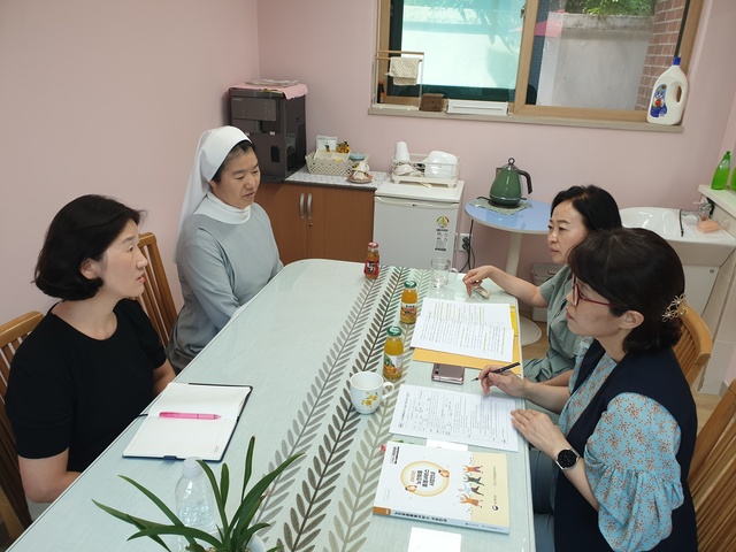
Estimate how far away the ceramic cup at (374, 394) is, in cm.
136.3
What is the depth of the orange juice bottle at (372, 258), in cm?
211.2
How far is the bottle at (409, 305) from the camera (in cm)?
178.4
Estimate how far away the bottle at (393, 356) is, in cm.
148.2
